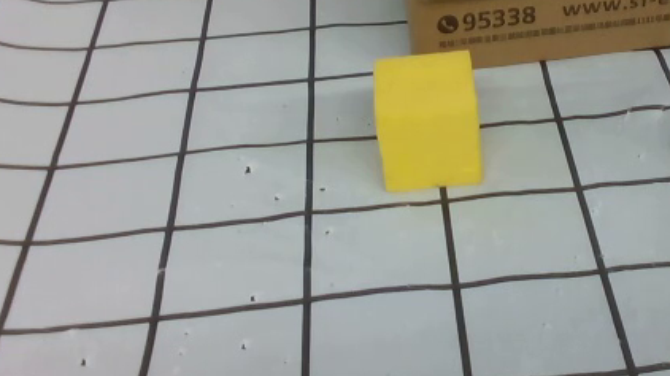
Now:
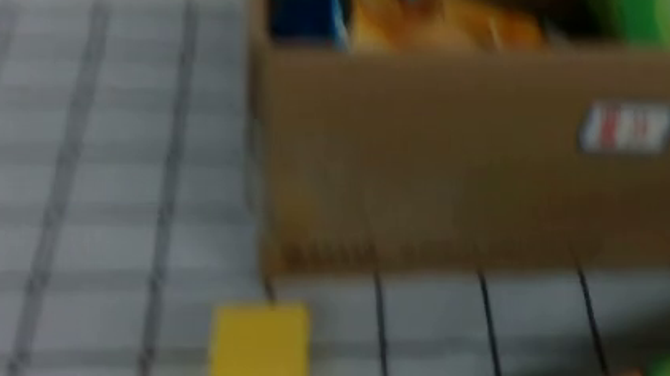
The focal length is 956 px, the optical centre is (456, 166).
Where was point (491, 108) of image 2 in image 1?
out of view
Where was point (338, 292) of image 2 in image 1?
[501, 74]
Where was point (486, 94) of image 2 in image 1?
out of view
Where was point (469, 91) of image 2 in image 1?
out of view
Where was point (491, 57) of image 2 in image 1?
out of view
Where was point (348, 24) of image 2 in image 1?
out of view
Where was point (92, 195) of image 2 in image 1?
[239, 23]
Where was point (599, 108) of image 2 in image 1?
out of view
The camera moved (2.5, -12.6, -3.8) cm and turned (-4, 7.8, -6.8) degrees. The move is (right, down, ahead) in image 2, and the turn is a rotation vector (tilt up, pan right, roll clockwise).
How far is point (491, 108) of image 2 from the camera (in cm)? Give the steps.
Same point in image 1: out of view, so can't triangulate
Estimated depth ~ 35.2 cm
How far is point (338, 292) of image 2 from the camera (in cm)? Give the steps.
Same point in image 1: (501, 74)
Lens distortion: small
Without the rotation = (501, 74) rotated by (4, -7.8, 6.8) degrees = (385, 4)
Shift in y = 4 - 292 = -288 px
Pixels from centre = 4 - 166 = -162 px
Depth = (focal length * move down - pixels from centre * move ahead) / shift = (956 * (-12.6) - (-162) * (-3.8)) / (-288) = (-12045.6 - 615.6) / (-288) = -12661.2 / (-288) = 44.0 cm
